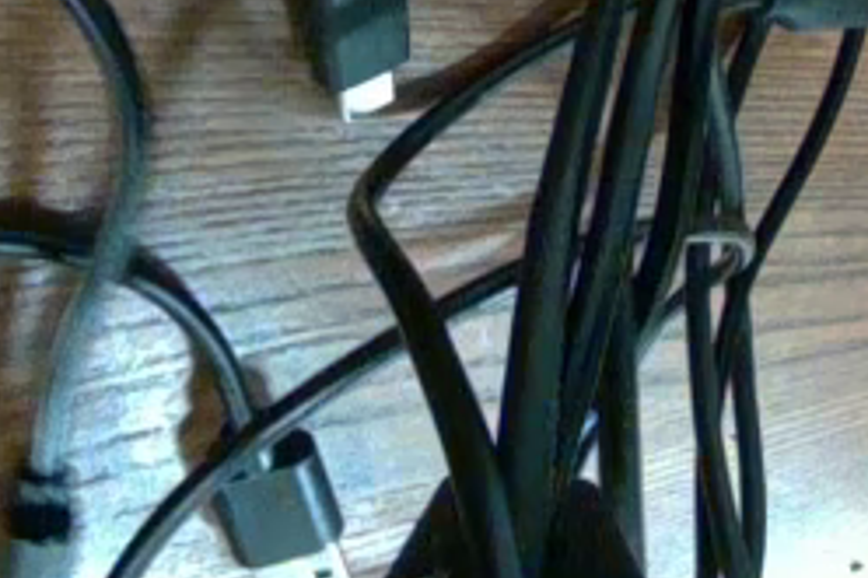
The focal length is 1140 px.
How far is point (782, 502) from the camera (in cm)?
27.8
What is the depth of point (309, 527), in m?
0.158
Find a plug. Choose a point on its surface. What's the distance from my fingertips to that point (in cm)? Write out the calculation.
Where the fingertips would meet: at (533, 538), depth ≈ 9.5 cm
Plug: at (274, 502), depth ≈ 15.4 cm
Ahead = object depth − fingertip depth = 15.4 − 9.5 = 5.9 cm
Right of the fingertips ≈ -3.6 cm
Down from the fingertips ≈ 1.6 cm
Straight-line distance = √(ahead² + right² + down²) = √(5.9² + (-3.6)² + 1.6²) = 7.1 cm
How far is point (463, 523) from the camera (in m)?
0.080
